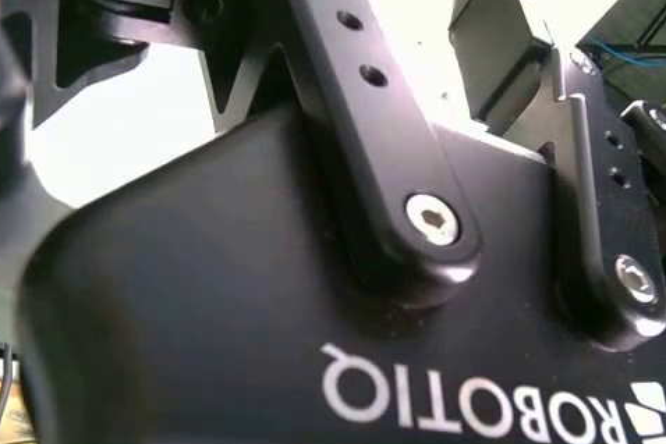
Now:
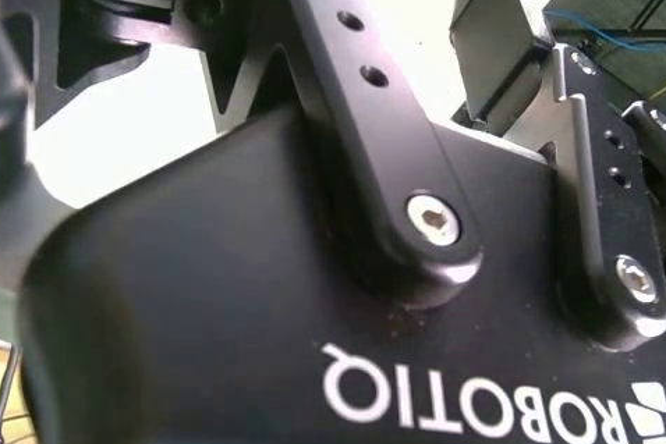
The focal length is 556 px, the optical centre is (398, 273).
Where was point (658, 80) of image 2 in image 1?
[663, 93]
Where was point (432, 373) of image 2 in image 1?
moved
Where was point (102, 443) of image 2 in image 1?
on the gripper
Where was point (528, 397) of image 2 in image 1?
moved
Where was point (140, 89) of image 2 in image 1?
[113, 157]
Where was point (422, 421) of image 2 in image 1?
moved
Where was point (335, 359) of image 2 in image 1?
moved
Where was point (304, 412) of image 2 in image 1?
on the gripper
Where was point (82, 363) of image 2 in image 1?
on the gripper
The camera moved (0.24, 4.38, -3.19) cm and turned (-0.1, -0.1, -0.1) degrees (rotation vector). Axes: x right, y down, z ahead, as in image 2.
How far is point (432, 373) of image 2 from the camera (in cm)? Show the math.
Same point in image 1: it moved, so can't triangulate
Estimated depth ≈ 7.1 cm
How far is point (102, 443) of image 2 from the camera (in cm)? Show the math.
Same point in image 1: it moves with the camera, so can't triangulate
Estimated depth ≈ 5.4 cm
